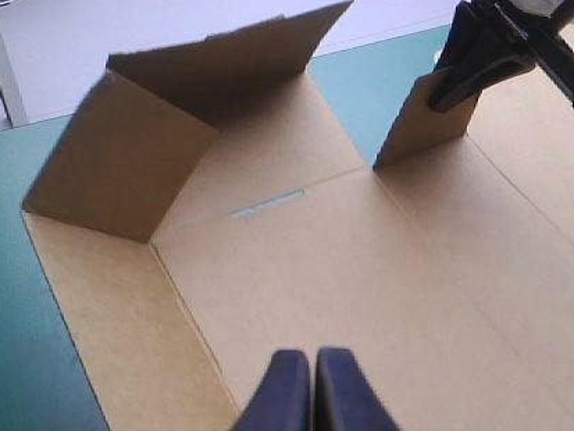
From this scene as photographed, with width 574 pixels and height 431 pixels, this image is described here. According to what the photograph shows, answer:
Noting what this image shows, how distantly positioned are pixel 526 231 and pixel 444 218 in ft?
0.216

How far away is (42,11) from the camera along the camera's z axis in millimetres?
2518

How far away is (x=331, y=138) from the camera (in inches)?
22.11

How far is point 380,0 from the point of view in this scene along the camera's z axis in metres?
2.510

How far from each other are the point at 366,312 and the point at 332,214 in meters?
0.087

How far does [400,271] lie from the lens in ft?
1.618

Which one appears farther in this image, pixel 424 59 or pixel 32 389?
pixel 424 59

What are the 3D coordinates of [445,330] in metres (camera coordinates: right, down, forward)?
(0.107, 0.078, 0.462)

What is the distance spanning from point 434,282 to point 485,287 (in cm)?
3.8

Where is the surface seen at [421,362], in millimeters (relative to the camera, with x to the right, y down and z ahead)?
(87, 95, 442)

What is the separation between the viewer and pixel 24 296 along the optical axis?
0.537 metres

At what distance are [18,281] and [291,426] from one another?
0.510 m

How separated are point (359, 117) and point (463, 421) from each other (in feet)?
1.284

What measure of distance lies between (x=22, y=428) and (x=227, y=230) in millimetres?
181

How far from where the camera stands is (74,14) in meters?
2.484

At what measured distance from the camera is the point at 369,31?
2310 millimetres

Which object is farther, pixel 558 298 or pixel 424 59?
pixel 424 59

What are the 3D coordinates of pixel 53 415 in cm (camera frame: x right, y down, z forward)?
(-14.8, 12.7, 44.6)

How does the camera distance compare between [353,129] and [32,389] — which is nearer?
[32,389]

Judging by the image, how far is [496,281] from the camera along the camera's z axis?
497 mm

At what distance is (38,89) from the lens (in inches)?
80.92
